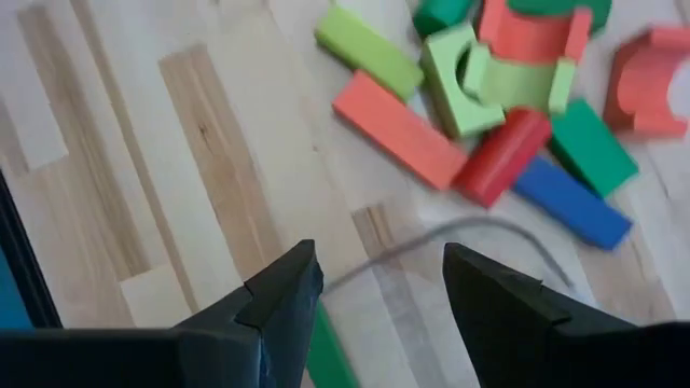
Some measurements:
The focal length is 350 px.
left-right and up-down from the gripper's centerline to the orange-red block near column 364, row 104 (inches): left by 0.1, up by 1.2
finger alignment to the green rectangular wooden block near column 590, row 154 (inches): right by 5.3, up by 0.2
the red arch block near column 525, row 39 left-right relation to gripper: right
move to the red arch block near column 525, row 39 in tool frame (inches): right by 3.8, up by 2.8, forward by 5.5
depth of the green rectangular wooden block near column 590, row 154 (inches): 8.3
